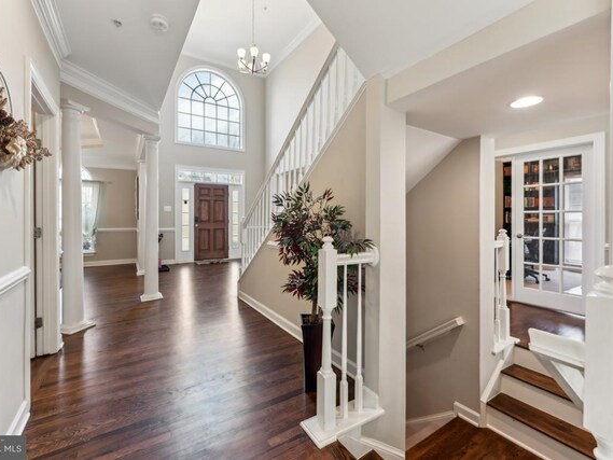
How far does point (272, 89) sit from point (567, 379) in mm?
8157

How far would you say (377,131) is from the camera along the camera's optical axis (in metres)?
1.78

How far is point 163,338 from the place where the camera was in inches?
106

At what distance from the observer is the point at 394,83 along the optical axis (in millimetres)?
1731

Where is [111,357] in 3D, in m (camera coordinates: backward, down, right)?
(-2.34, 1.01, -1.56)

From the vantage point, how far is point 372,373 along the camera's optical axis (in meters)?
1.83

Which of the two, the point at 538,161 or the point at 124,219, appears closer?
the point at 538,161

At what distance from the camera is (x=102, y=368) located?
216 cm

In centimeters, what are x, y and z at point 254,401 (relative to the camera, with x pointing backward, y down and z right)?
(-186, 107, -33)

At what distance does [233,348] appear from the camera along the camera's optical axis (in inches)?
101

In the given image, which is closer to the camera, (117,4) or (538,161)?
(117,4)

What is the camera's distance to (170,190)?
6736mm

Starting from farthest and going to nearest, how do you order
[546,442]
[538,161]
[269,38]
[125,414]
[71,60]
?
[269,38]
[538,161]
[71,60]
[546,442]
[125,414]

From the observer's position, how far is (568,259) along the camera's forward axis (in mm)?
3390

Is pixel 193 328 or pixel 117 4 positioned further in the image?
pixel 193 328

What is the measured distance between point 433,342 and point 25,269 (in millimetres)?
3144

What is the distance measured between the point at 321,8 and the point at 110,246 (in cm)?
675

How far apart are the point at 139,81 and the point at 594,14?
3.44 metres

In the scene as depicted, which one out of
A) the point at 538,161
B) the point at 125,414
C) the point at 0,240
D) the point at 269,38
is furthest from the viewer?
the point at 269,38

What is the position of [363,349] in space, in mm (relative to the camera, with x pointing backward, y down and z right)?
(-2164, 857, 405)

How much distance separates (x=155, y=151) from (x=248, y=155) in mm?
3929

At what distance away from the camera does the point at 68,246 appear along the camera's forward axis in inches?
108

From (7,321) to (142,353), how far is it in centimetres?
114
